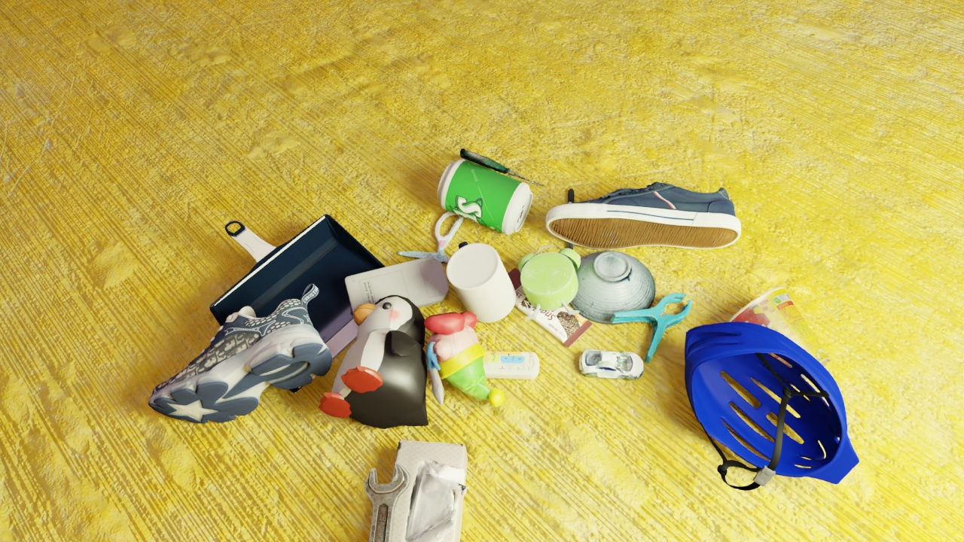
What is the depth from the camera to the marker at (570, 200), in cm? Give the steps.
Opposite edges: (571, 188), (570, 248)
Real span across the line of sight ≈ 9.9 cm
Span in pixels = √((571 - 570)² + (248 - 188)²) = 60 px
Focal length ≈ 690 px
Distance from the camera = focal length · real span / span in pixels = 690 · 9.9 / 60 = 113.8 cm
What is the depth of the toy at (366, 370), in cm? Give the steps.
Opposite edges: (386, 296), (386, 428)
Real span across the line of sight ≈ 18.1 cm
Span in pixels = 428 - 296 = 132 px
Distance from the camera = focal length · real span / span in pixels = 690 · 18.1 / 132 = 94.6 cm
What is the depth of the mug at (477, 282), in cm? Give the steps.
Opposite edges: (460, 247), (504, 317)
Real span across the line of sight ≈ 12.2 cm
Span in pixels = √((504 - 460)² + (317 - 247)²) = 83 px
Distance from the camera = focal length · real span / span in pixels = 690 · 12.2 / 83 = 101.4 cm
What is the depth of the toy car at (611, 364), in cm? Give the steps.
Opposite edges: (579, 362), (643, 367)
Real span across the line of sight ≈ 9.0 cm
Span in pixels = √((643 - 579)² + (367 - 362)²) = 64 px
Distance from the camera = focal length · real span / span in pixels = 690 · 9.0 / 64 = 97.0 cm
